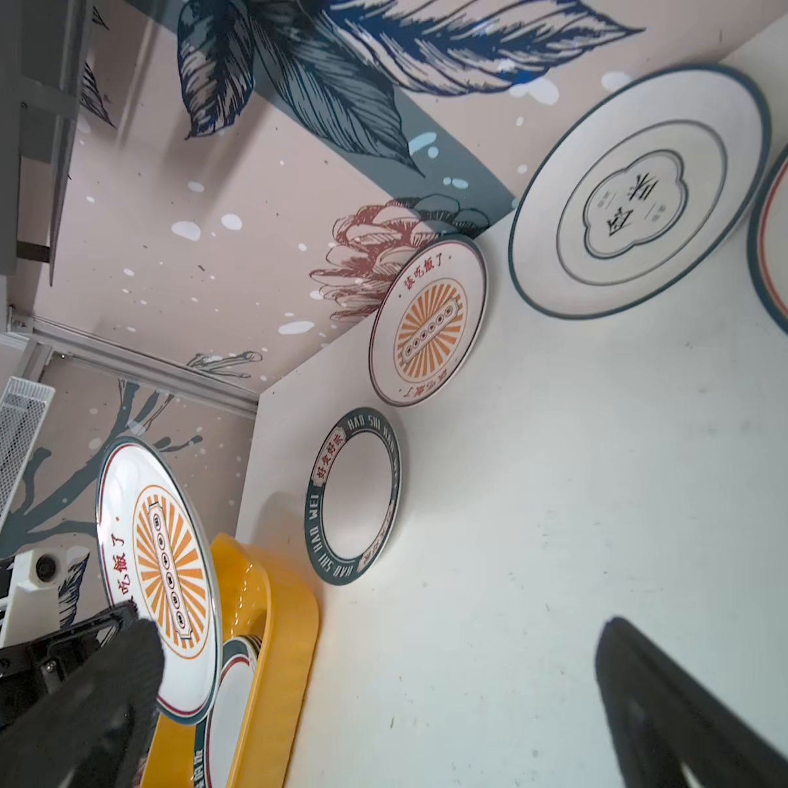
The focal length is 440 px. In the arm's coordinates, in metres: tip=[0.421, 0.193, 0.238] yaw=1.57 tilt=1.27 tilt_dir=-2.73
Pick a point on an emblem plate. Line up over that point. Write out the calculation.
Emblem plate: at (639, 190)
Spot straight below the gripper: (750, 675)
Gap right in the image ≈ 0.052 m, ignoring height (the point only appears left of the landing spot because of the viewpoint)
Gap up in the image ≈ 0.278 m
Image right, in the arm's axes = (cos(yaw), sin(yaw)) = (cos(1.57), sin(1.57)) = (0.001, 1.000)
Image up, in the arm's axes = (-sin(yaw), cos(yaw)) = (-1.000, 0.001)
Move = gap right × image right + gap up × image up = 0.052 × (0.001, 1.000) + 0.278 × (-1.000, 0.001) = (-0.278, 0.052) m
Target = tip + move = (0.421, 0.193) + (-0.278, 0.052) = (0.143, 0.245) m
Distance to move = √((-0.278)² + 0.052²) = 0.283 m
Lined up before moving (within 0.02 m)? 0.283 ≥ 0.02, so no
